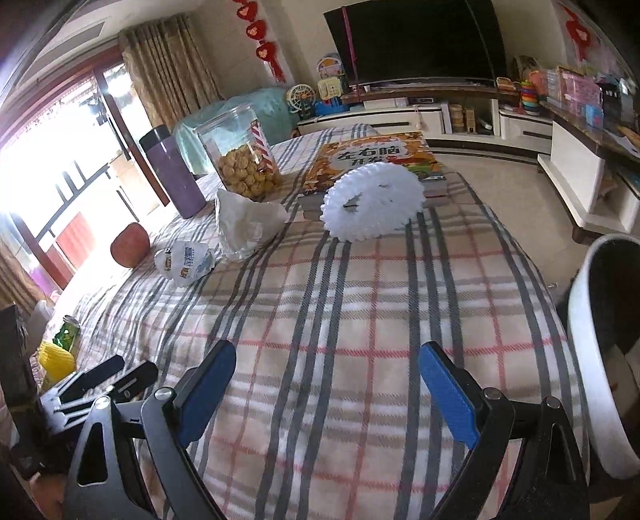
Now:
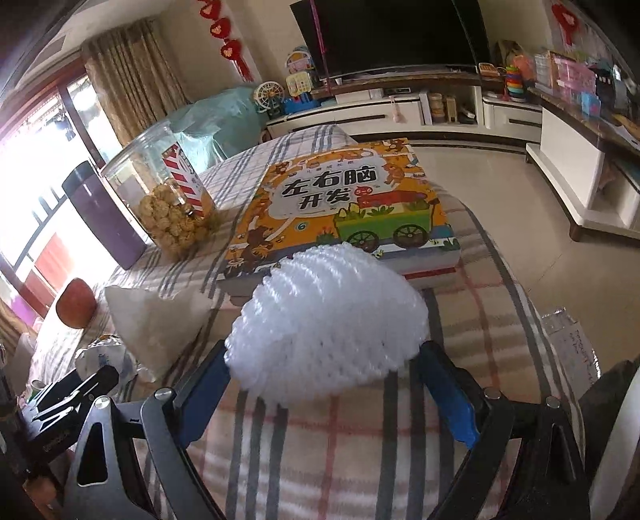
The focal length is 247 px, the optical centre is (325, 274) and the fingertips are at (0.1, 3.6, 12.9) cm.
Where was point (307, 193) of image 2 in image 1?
[355, 158]
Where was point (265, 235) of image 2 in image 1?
[329, 177]
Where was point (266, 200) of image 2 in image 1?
[326, 161]
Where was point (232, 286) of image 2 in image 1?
[309, 200]
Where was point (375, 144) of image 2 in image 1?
[399, 134]
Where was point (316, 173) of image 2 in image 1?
[360, 149]
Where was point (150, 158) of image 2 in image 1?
[239, 125]
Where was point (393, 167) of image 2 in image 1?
[410, 146]
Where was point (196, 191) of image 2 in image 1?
[269, 154]
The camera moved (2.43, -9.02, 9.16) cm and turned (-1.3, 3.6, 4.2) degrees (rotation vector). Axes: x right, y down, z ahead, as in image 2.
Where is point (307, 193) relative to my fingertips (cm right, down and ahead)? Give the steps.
Match in image 1: (355, 158)
Lens distortion: too large to triangulate
Depth by eye ≈ 20.0 cm
Right of the camera ≈ -1.5 cm
Down from the camera ≈ -6.8 cm
From the fingertips = (right, down, depth) - fingertips = (-1.5, -6.8, 20.0) - (0.1, 3.6, 12.9) = (-1.6, -10.4, 7.1) cm
Is that point where the fingertips would close? no
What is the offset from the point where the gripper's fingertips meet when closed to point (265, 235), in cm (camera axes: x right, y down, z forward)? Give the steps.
Match in image 1: (329, 177)
Lens distortion: too large to triangulate
Depth by eye ≈ 17.9 cm
Right of the camera ≈ -4.5 cm
Down from the camera ≈ -2.9 cm
From the fingertips = (right, down, depth) - fingertips = (-4.5, -2.9, 17.9) - (0.1, 3.6, 12.9) = (-4.6, -6.5, 5.0) cm
Is that point where the fingertips would close? no
